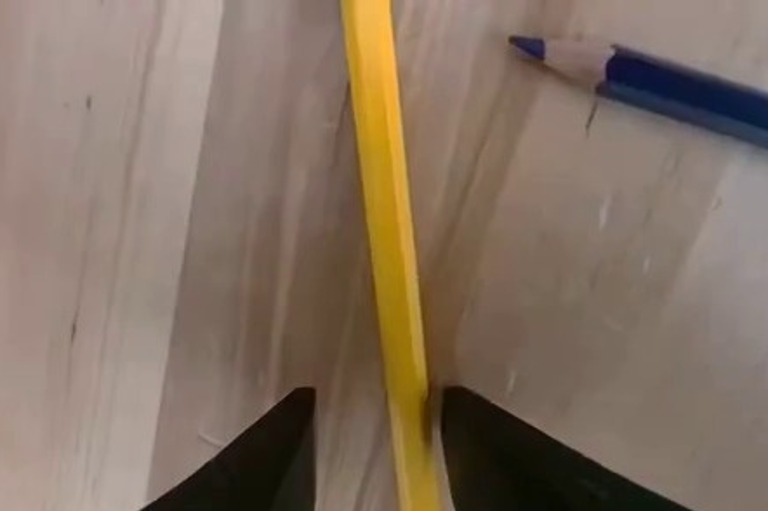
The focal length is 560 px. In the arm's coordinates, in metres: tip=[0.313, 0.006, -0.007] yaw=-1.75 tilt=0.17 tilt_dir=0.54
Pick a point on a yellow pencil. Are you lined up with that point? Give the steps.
Yellow pencil: pixel (388, 298)
Spot straight below the gripper: (389, 409)
Gap right in the image ~ -0.001 m
Gap up in the image ~ 0.022 m
Image right, in the arm's axes = (cos(yaw), sin(yaw)) = (cos(-1.75), sin(-1.75)) = (-0.178, -0.984)
Image up, in the arm's axes = (-sin(yaw), cos(yaw)) = (0.984, -0.178)
Move = gap right * image right + gap up * image up = -0.001 * (-0.178, -0.984) + 0.022 * (0.984, -0.178) = (0.022, -0.003) m
Goal = tip + move = (0.313, 0.006) + (0.022, -0.003) = (0.335, 0.003) m
Distance to move = sqrt(0.022**2 + (-0.003)**2) = 0.022 m
Lined up (within 0.02 m)? 0.022 >= 0.02, so no
